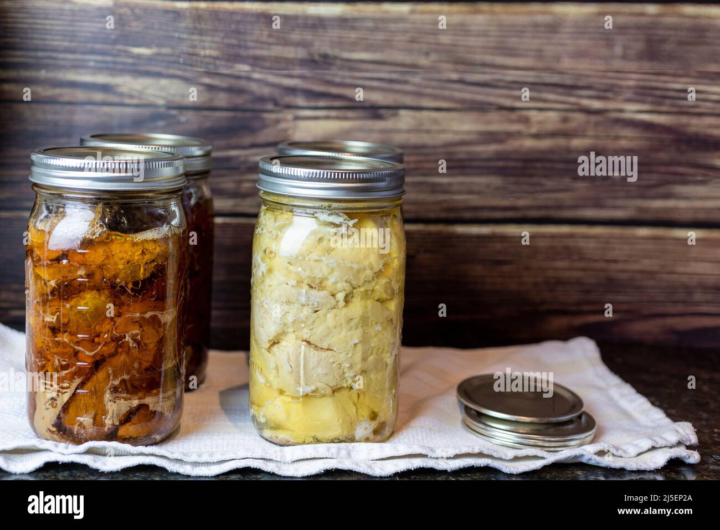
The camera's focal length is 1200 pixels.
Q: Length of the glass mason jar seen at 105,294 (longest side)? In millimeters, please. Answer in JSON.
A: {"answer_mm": 173}
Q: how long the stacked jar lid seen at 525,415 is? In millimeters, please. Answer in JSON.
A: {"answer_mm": 91}
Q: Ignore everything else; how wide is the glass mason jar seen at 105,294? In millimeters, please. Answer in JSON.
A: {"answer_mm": 94}
